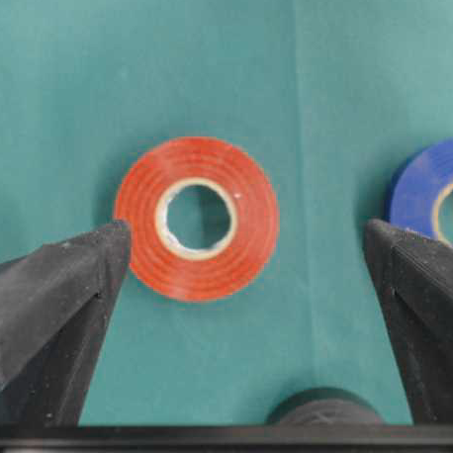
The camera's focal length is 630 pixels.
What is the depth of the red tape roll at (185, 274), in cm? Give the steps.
Real size ≈ 7.5 cm
Edges: (173, 139), (224, 297)
Apparent size = √((224 − 173)² + (297 − 139)²) = 166 px
Depth = focal length × real size ÷ apparent size = 630 × 7.5 ÷ 166 = 28.5 cm
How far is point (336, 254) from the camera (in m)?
0.307
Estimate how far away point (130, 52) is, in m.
0.305
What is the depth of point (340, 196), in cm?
30.7
